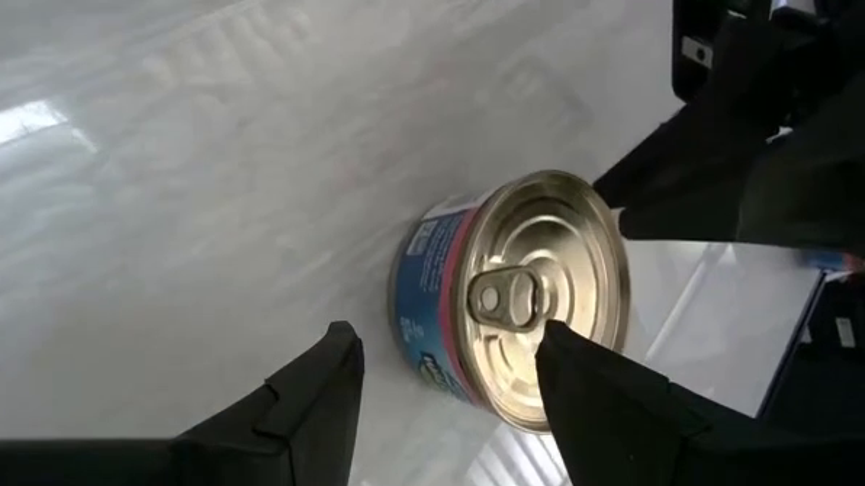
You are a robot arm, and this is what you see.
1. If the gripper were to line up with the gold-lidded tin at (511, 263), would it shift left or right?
right
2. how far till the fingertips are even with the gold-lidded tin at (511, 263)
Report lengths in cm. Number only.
3.7
